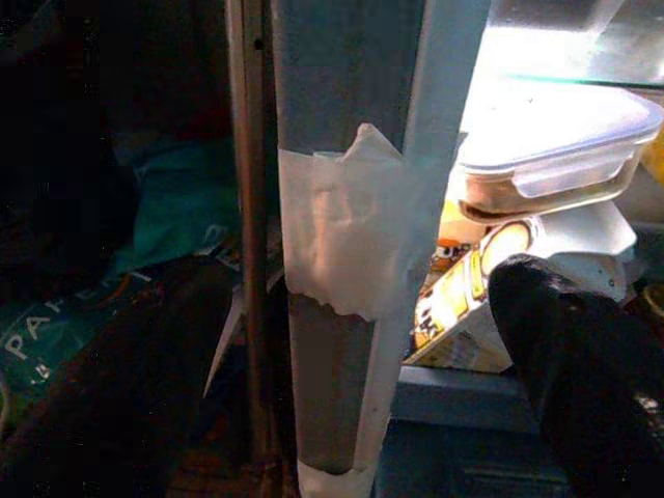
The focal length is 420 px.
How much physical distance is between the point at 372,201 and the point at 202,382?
50 millimetres

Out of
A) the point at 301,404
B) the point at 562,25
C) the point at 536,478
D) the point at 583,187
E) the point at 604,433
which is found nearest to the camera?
the point at 604,433

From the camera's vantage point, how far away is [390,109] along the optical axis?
2.74 inches

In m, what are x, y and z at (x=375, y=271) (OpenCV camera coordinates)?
(0.008, 0.005, 0.089)

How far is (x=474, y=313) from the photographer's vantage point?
0.32m

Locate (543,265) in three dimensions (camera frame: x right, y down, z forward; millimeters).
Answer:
(43, 4, 89)

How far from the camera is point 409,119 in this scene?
2.78 inches

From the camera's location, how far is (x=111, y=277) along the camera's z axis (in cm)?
43.5

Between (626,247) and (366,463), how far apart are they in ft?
0.71

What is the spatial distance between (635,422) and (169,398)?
6.8 centimetres

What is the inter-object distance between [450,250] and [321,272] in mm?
313

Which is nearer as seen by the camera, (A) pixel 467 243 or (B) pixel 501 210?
(B) pixel 501 210

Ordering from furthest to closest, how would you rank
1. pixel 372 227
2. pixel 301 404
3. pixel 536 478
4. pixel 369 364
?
pixel 536 478, pixel 301 404, pixel 369 364, pixel 372 227

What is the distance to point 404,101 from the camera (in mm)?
69

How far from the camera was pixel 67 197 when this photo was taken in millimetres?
378

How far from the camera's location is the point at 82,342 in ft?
1.26

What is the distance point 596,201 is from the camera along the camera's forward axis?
0.963ft

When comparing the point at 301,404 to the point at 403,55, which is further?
the point at 301,404

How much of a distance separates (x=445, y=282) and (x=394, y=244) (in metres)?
0.30

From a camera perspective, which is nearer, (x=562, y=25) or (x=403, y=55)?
(x=403, y=55)

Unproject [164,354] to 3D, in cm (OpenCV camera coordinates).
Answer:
(-2.7, 1.7, 6.7)

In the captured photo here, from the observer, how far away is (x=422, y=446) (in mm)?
426

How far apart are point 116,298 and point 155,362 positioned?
406mm
